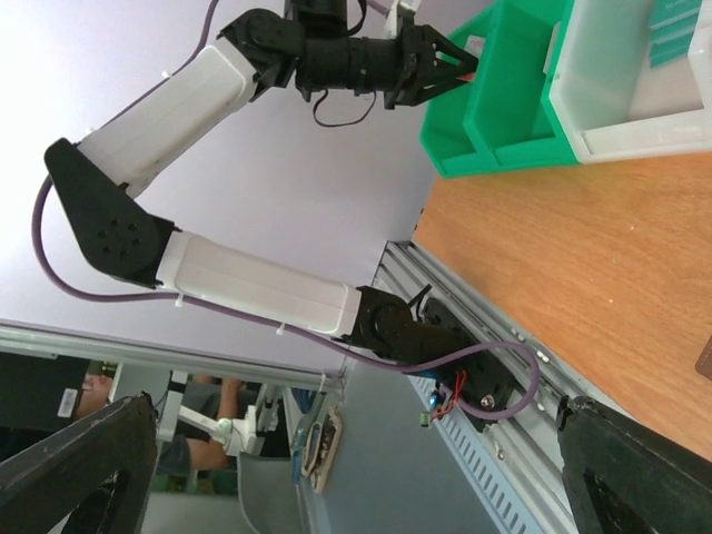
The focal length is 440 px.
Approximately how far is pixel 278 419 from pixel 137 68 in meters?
1.069

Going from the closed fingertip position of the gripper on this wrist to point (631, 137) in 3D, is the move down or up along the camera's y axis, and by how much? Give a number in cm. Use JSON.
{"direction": "up", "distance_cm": 12.7}

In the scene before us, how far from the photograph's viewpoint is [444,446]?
0.505 m

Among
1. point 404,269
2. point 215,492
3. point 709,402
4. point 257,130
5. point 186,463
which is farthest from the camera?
point 215,492

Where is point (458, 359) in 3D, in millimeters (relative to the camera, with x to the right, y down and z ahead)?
(118, 107, 488)

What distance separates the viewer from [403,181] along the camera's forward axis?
0.757m

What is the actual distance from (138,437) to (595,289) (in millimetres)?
375

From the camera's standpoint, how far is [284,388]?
1271 mm

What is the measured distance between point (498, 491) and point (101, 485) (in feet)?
1.379

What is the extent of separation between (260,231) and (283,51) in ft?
1.109

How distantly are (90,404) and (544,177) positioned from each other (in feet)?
3.015

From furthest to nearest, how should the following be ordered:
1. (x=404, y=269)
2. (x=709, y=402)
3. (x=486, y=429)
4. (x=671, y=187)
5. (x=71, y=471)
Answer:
1. (x=404, y=269)
2. (x=486, y=429)
3. (x=671, y=187)
4. (x=709, y=402)
5. (x=71, y=471)

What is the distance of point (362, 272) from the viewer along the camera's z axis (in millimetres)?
810

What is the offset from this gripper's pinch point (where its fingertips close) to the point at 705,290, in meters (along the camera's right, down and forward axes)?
(0.234, -0.016, 0.192)

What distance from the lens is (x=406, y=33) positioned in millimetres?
469

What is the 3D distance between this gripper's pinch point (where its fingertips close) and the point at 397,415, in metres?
0.563

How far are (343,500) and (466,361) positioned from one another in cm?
40.0

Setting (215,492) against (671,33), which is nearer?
(671,33)

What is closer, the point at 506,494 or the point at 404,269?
the point at 506,494

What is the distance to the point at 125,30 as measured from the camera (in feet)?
1.870

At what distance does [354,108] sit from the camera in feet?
2.266

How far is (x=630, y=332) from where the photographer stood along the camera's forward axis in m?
0.330

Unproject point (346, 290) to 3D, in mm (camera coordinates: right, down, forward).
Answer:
(-6, 28, 453)

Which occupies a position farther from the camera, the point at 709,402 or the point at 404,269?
the point at 404,269

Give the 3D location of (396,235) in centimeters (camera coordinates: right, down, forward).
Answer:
(7.9, -5.2, 79.6)

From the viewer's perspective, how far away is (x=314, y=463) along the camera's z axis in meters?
0.822

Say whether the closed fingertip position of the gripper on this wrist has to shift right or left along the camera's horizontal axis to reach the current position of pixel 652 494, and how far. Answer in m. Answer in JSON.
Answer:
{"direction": "right", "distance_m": 0.044}
